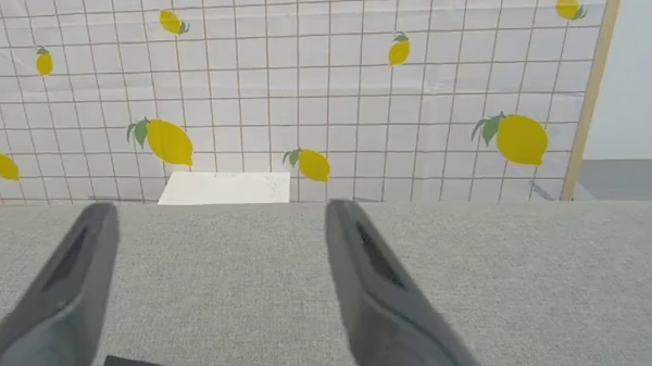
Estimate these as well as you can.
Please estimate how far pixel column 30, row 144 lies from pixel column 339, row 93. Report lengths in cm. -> About 58.5 centimeters
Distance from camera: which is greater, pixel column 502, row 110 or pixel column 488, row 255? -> Pixel column 502, row 110
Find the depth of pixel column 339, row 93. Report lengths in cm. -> About 92.9 centimeters
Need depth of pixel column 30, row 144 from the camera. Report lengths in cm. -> About 93.5 centimeters
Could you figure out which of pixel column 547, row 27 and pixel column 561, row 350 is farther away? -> Pixel column 547, row 27
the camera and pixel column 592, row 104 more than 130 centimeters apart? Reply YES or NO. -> NO
